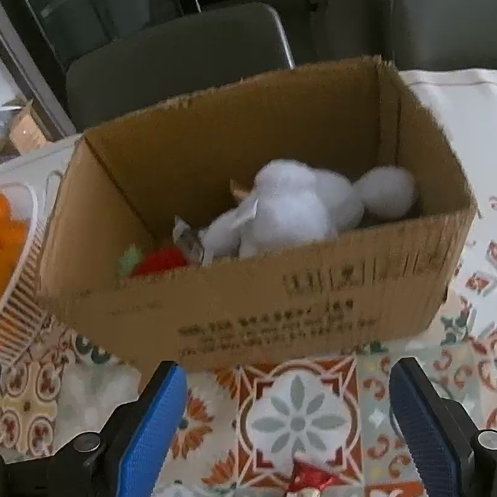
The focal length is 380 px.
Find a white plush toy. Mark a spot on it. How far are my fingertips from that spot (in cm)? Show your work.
Where the fingertips would meet: at (289, 371), depth ≈ 12.9 cm
White plush toy: at (296, 203), depth ≈ 20.0 cm
Forward = object depth - fingertip depth = 20.0 - 12.9 = 7.1 cm
Right of the fingertips ≈ 0.4 cm
Down from the fingertips ≈ -7.0 cm
Straight-line distance = sqrt(forward^2 + right^2 + down^2) = sqrt(7.1^2 + 0.4^2 + (-7.0)^2) = 10.0 cm
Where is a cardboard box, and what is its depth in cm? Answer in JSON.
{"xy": [149, 166], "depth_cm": 28.6}
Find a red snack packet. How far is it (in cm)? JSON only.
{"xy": [306, 485], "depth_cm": 22.4}
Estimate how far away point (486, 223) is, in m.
0.323
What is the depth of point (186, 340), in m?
0.232
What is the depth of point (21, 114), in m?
1.252
